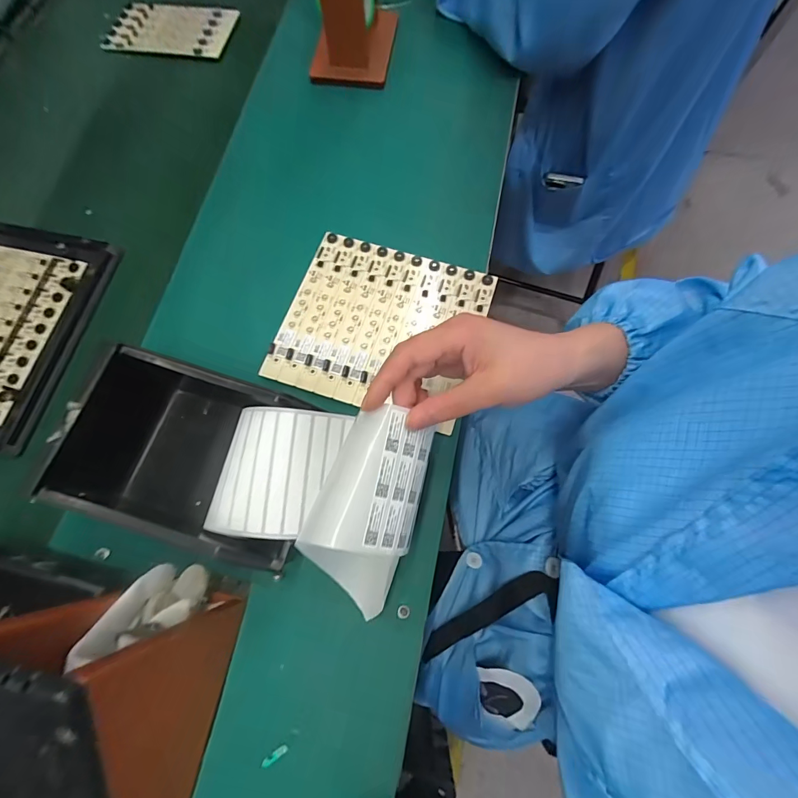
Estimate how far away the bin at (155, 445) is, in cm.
33.1
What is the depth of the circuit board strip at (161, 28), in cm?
54.7
